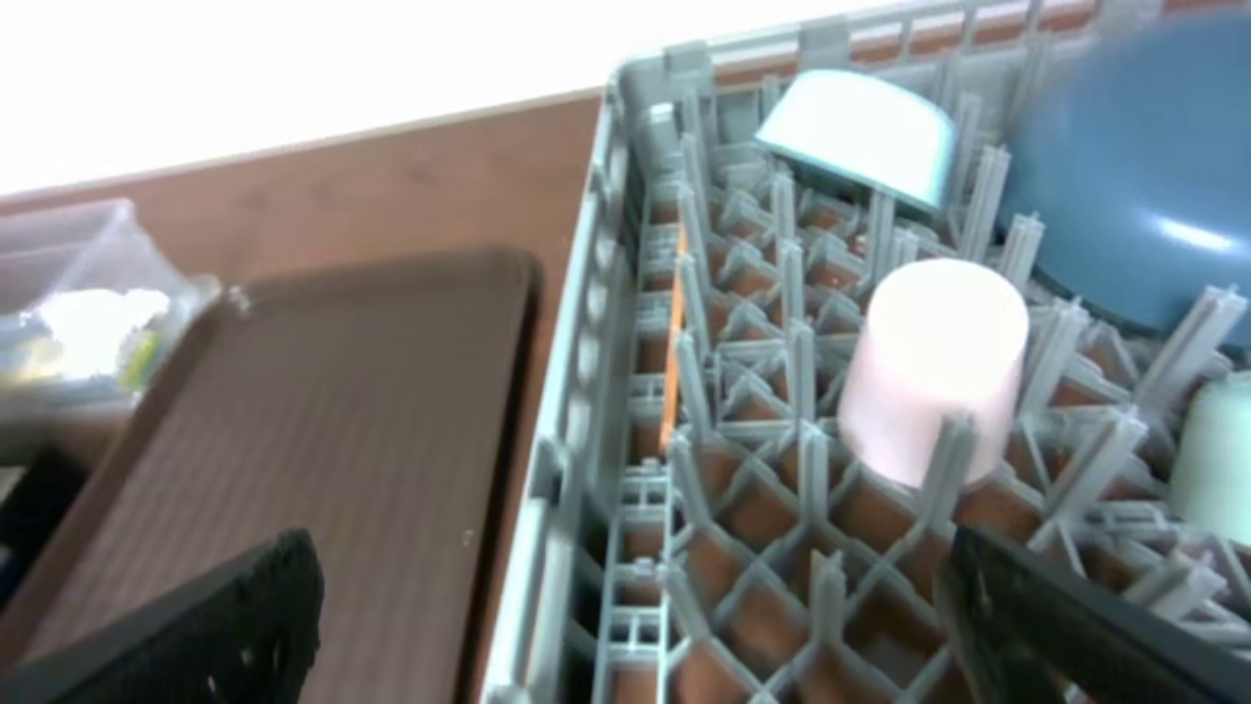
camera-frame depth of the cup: 24cm.
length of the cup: 10cm.
